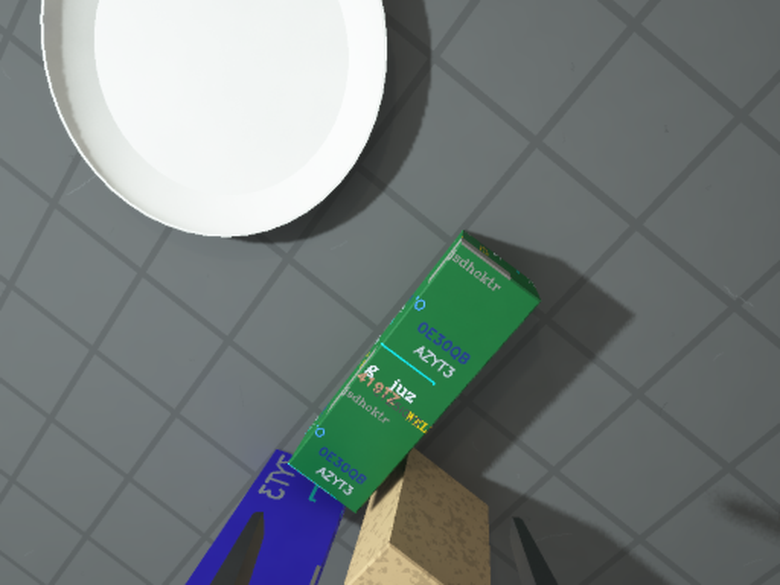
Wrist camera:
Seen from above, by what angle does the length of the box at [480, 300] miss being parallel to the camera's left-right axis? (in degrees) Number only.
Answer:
54
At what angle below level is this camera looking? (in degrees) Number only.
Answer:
73
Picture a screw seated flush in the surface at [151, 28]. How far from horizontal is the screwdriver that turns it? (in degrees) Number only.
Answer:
90
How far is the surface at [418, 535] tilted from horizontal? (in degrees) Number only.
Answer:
90
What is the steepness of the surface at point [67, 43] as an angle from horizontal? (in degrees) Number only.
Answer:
28
